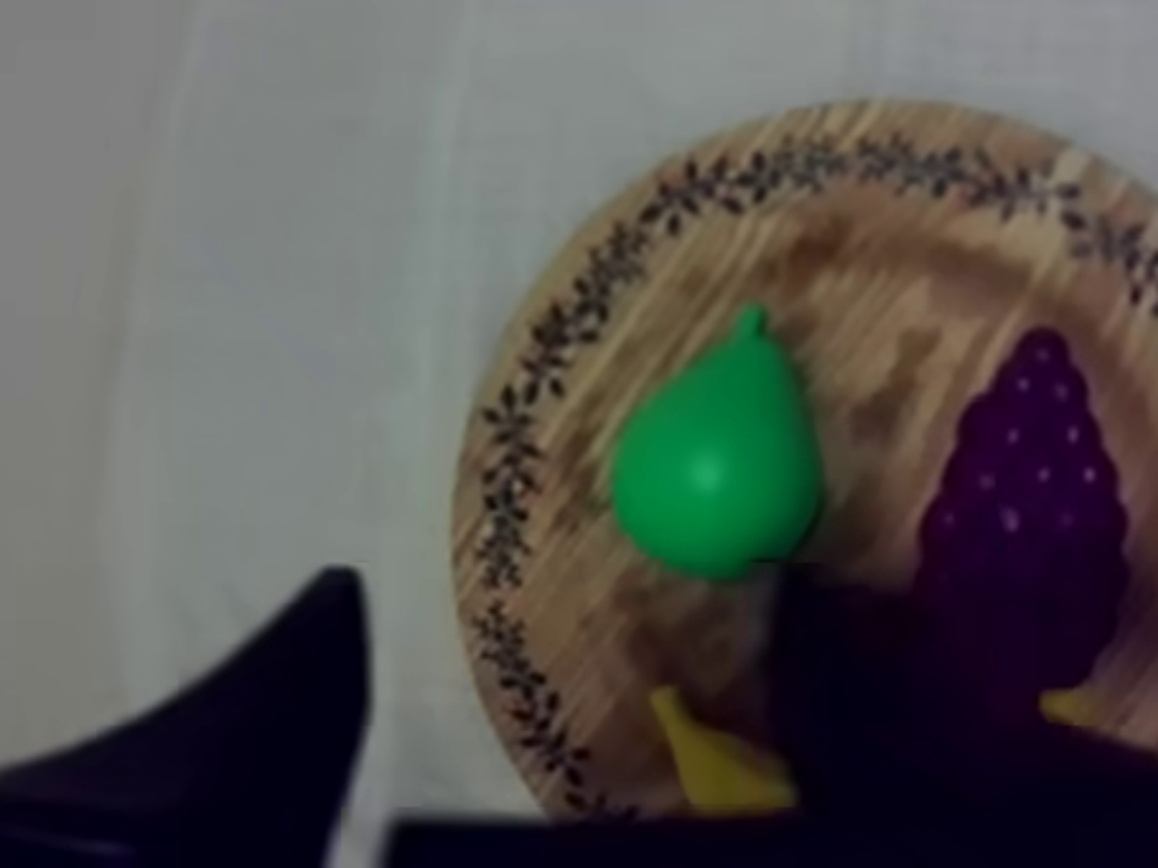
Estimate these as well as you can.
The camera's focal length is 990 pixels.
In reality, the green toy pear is 73 mm wide.
